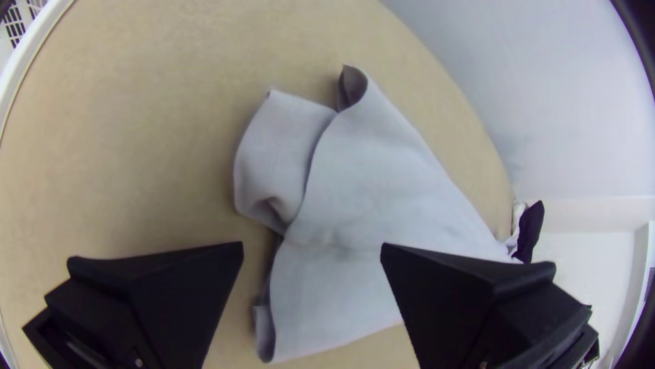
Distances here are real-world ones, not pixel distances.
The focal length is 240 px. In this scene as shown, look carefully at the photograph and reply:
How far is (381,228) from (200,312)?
0.391 feet

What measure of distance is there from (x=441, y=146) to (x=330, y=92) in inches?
6.56

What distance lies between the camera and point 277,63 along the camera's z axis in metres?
0.136

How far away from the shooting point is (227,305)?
0.118 meters

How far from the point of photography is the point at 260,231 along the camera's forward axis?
13.0 cm

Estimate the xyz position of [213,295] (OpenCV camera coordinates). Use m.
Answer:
(-0.036, 0.039, 0.075)

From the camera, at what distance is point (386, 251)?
3.97 inches

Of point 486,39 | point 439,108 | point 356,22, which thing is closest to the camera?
point 356,22

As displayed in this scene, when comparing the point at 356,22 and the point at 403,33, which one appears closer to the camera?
the point at 356,22

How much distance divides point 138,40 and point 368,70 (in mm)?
176

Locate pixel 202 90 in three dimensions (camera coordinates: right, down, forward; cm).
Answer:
(-6.0, -5.4, 11.2)

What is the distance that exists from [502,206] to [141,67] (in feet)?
2.241

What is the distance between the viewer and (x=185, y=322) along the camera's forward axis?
5.7 cm

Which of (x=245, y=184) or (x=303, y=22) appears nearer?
(x=245, y=184)

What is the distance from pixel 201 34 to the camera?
10.9cm

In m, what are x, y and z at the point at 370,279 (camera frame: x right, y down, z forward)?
(0.042, 0.063, 0.153)

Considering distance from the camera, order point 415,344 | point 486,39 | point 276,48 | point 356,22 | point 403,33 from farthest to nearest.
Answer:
point 486,39 > point 403,33 > point 356,22 > point 276,48 > point 415,344

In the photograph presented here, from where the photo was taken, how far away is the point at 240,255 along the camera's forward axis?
102 mm

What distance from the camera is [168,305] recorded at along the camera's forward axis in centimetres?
5.0

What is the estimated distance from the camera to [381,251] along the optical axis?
10.6 centimetres

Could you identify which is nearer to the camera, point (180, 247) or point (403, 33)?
point (180, 247)

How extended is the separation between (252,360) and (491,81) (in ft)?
2.007

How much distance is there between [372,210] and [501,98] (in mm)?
540
